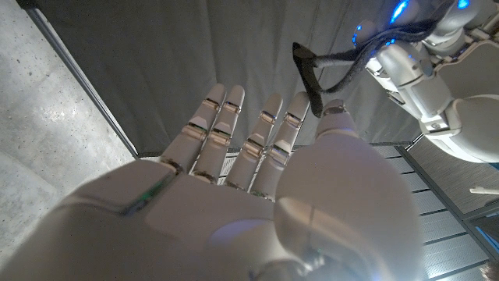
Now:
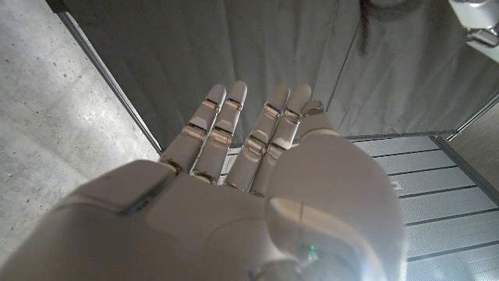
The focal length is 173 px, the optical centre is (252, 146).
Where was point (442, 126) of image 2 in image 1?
[401, 137]
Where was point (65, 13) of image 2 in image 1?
[34, 9]
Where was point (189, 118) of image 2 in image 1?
[168, 122]
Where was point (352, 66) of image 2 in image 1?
[325, 82]
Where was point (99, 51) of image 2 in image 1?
[72, 50]
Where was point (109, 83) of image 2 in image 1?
[82, 83]
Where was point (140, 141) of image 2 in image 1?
[114, 144]
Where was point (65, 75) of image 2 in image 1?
[30, 73]
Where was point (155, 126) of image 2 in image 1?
[132, 130]
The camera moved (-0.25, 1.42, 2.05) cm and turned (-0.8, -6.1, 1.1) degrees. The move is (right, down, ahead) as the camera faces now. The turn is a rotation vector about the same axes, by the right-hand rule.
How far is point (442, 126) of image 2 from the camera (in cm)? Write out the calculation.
Match in image 1: (401, 137)
Lens distortion: small
With the camera's turn undone = (401, 137) rotated by (0.8, 6.1, -1.1) degrees = (436, 130)
Parallax in x = 436 - 442 = -6 px, too small to triangulate
Estimated depth ≈ 87.5 cm
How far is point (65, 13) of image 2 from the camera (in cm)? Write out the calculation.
Match in image 1: (34, 9)
Lens distortion: small, but non-square pixels can throw off triangulation
Estimated depth ≈ 42.3 cm
